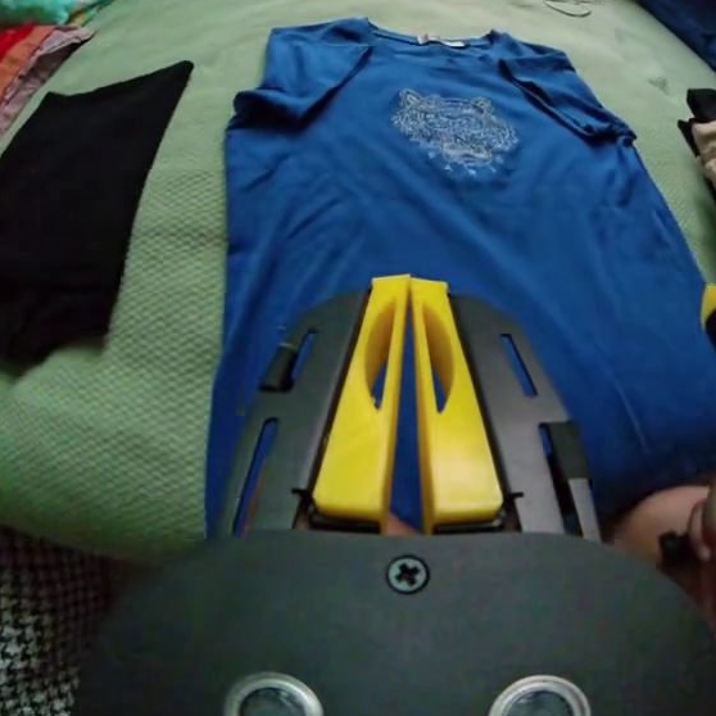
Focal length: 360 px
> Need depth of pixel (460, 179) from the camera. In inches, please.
16.2 inches
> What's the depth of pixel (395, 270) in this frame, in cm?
36.6 centimetres
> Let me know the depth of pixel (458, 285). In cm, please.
37.1 centimetres
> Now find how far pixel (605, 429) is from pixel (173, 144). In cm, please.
65.0 centimetres
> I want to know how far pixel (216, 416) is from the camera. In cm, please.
33.9 centimetres
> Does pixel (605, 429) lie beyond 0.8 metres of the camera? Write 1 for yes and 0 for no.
0
